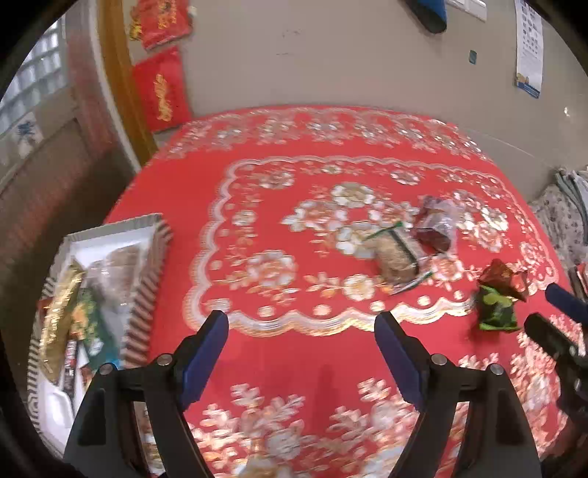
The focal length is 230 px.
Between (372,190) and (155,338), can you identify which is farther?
(372,190)

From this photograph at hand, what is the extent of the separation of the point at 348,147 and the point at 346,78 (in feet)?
0.99

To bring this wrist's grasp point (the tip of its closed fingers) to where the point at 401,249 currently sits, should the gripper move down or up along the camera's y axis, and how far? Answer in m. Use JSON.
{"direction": "up", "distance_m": 0.038}

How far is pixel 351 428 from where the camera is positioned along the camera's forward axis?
134 millimetres

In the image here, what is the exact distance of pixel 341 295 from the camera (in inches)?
8.06

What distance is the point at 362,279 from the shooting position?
0.21 meters

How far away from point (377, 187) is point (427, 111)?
1.613 feet

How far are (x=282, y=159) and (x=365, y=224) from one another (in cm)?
18.1

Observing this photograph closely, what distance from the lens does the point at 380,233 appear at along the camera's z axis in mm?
219

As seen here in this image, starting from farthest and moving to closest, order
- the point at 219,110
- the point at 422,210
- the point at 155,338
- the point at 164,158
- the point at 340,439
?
1. the point at 219,110
2. the point at 164,158
3. the point at 422,210
4. the point at 155,338
5. the point at 340,439

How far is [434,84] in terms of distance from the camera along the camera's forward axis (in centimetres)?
43.5

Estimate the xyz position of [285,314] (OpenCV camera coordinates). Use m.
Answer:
(-0.012, 0.055, 0.195)

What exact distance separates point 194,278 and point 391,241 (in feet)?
0.67

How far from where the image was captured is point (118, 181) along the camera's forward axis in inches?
19.51

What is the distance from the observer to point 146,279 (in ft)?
0.61

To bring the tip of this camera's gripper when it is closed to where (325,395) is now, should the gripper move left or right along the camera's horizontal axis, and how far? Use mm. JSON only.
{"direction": "right", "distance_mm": 21}

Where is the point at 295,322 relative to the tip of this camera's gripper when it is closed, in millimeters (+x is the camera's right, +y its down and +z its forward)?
(-3, 26, 60)

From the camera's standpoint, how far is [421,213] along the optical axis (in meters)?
0.26

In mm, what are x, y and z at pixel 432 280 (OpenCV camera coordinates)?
(142, 29, 210)

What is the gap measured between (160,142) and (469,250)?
2.812 ft

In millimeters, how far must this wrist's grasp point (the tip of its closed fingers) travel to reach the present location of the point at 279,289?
81

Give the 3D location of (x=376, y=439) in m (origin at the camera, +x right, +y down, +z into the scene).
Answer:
(0.061, 0.148, 0.126)

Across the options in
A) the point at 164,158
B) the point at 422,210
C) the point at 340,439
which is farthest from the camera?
the point at 164,158

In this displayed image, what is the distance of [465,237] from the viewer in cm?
24.3

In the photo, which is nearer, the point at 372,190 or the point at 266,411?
the point at 266,411

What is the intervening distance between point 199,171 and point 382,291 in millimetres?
331

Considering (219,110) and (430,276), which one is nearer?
(430,276)
